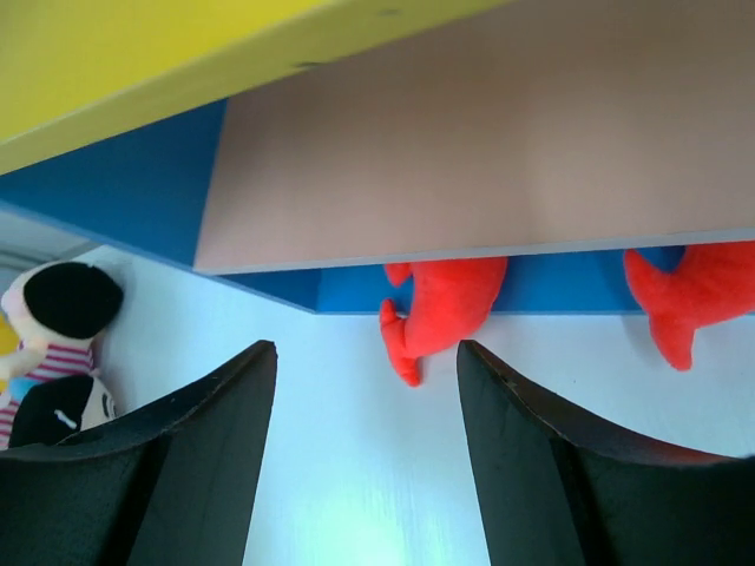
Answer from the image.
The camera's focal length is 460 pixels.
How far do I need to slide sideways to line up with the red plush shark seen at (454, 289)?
Right: 5.2 cm.
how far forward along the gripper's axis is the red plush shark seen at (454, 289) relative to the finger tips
10.1 cm.
